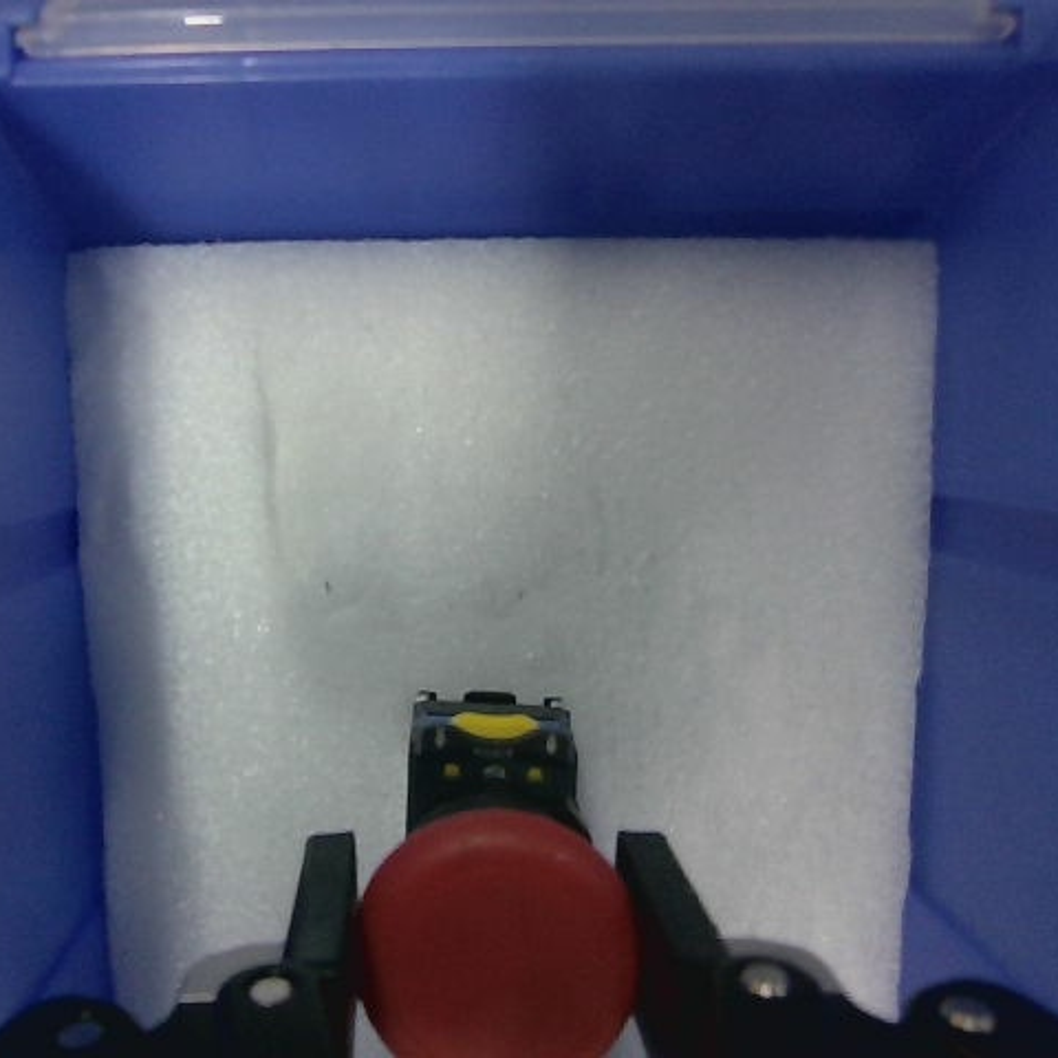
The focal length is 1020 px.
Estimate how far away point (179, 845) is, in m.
0.211
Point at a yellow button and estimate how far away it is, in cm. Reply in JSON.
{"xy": [483, 726], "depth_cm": 17.8}
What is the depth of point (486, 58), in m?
0.161
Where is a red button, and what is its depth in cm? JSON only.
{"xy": [494, 915], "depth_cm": 13.8}
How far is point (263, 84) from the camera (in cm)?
16.3
